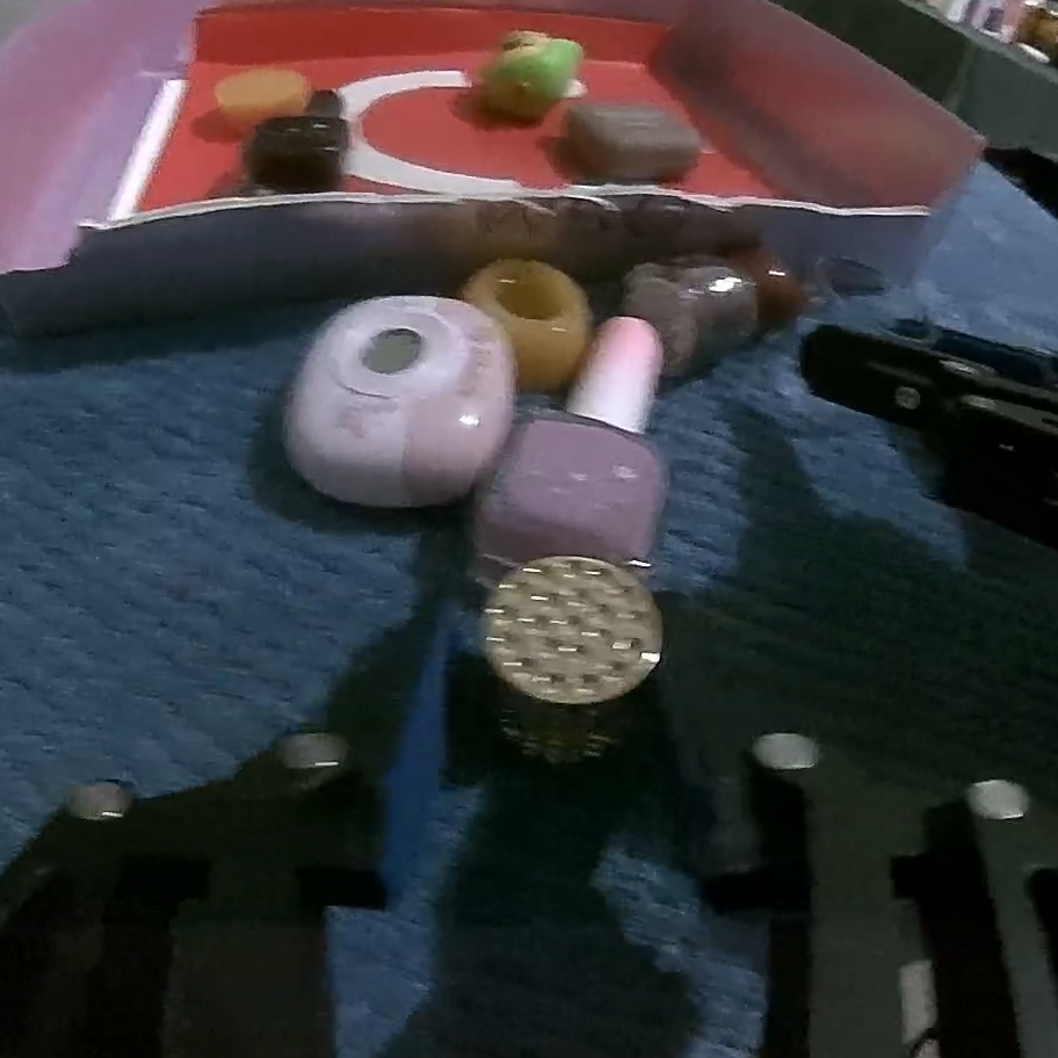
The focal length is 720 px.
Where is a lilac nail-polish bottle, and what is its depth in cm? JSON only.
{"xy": [574, 487], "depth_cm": 13.4}
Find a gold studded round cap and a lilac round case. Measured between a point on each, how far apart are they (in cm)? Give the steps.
Gold studded round cap: pixel (574, 650), depth: about 10.1 cm
Lilac round case: pixel (395, 412), depth: about 13.3 cm
Gap across the image: about 4.8 cm
Depth gap = 13.3 - 10.1 = 3.2 cm
Straight-line distance = sqrt(gap across the image^2 + depth gap^2) = sqrt(4.8^2 + 3.2^2) = 5.8 cm
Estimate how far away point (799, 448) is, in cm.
17.9
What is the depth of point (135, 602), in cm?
11.8
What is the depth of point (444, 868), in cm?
9.8
